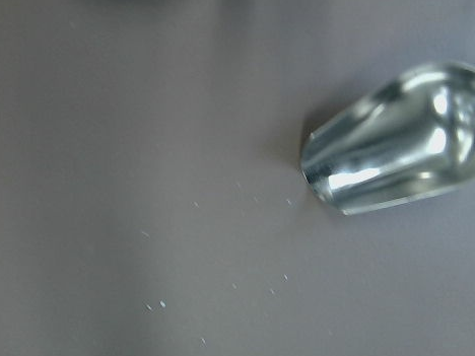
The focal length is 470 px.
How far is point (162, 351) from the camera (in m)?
0.384
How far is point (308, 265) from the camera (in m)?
0.388
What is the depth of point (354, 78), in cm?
38.0
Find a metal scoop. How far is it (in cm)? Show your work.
Pixel: (419, 137)
Opposite edges: (396, 79), (459, 184)
Apparent span = sqrt((459 - 396)^2 + (184 - 79)^2) = 122 px
Actual span ≈ 9.5 cm
Depth = focal length * actual span / apparent span = 470 * 9.5 / 122 = 36.6 cm
